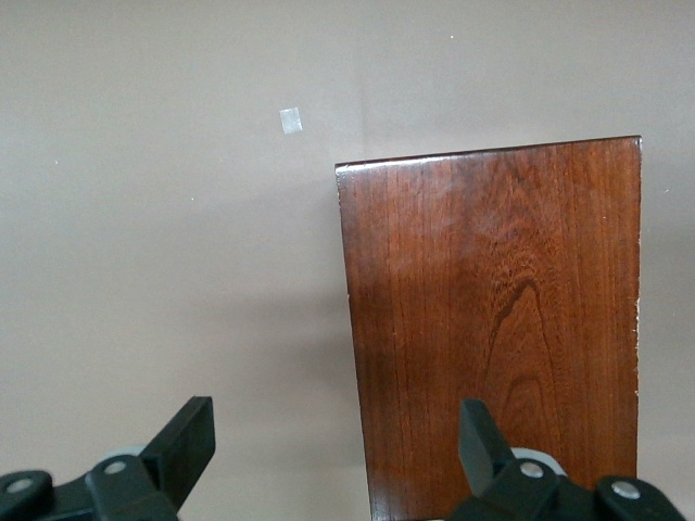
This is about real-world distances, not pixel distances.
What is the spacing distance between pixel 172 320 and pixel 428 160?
42.5 cm

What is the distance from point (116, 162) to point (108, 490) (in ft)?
1.796

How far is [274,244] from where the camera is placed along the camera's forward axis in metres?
0.567

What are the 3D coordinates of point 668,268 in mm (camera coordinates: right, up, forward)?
(438, -5, 575)

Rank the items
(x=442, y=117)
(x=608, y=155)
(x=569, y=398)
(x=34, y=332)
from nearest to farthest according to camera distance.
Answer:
(x=608, y=155)
(x=569, y=398)
(x=442, y=117)
(x=34, y=332)

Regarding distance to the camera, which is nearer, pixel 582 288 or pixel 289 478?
pixel 582 288

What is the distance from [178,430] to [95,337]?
0.555 metres

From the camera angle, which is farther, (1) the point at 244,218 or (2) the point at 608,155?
(1) the point at 244,218

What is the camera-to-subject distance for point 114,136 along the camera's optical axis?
544 millimetres

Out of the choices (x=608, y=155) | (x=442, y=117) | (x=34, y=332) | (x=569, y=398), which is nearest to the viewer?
(x=608, y=155)

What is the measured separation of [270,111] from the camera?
54.0 cm

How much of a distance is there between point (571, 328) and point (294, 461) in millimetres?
439

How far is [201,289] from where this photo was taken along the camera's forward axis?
577mm

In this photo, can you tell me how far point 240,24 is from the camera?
20.60 inches

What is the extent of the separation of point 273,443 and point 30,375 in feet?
1.177

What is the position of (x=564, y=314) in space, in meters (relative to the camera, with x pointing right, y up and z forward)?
(0.188, -0.043, 0.369)

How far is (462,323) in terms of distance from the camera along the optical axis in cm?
36.9

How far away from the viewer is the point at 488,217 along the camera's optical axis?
13.94 inches

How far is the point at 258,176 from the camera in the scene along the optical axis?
0.553 m

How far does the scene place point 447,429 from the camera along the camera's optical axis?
386 mm

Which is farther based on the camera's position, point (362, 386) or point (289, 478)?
point (289, 478)

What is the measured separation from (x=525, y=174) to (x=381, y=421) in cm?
25.0

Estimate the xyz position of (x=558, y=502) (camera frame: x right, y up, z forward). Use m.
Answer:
(0.048, -0.055, 0.097)
